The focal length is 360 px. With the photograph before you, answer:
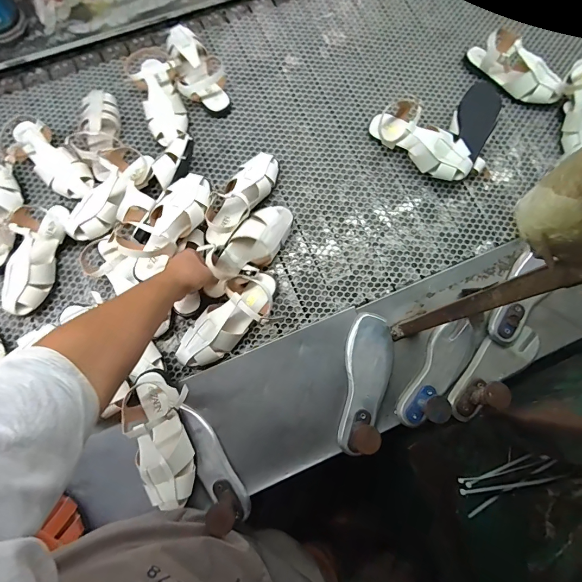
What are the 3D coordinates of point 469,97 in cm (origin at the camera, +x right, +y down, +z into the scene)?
(41.8, -45.0, 83.6)

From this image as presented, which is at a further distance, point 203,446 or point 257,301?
point 257,301

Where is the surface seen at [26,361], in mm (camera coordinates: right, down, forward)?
(-247, 66, 335)

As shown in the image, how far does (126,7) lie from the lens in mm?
920

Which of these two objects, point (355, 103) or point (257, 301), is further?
point (355, 103)

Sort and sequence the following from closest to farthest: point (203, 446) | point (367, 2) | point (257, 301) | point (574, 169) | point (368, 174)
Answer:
point (574, 169), point (203, 446), point (257, 301), point (368, 174), point (367, 2)

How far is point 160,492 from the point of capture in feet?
2.023

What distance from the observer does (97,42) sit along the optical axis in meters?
0.915

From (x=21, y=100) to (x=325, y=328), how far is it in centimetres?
93.7

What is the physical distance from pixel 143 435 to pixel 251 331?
0.895 feet

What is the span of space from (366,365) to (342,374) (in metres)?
0.052

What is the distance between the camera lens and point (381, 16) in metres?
0.981

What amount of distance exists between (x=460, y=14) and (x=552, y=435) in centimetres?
108.8

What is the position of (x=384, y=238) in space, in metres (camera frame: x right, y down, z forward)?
(0.212, -0.120, 0.811)

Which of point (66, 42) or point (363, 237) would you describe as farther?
point (66, 42)

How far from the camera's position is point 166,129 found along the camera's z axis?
81.9 cm

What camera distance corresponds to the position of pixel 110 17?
909mm

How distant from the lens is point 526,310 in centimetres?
72.9

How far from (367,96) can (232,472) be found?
0.918 m

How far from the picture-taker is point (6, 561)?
0.184 metres

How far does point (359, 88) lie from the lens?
917 mm

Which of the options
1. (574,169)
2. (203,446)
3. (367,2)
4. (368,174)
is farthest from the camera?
(367,2)

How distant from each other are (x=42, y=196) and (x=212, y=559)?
831 mm
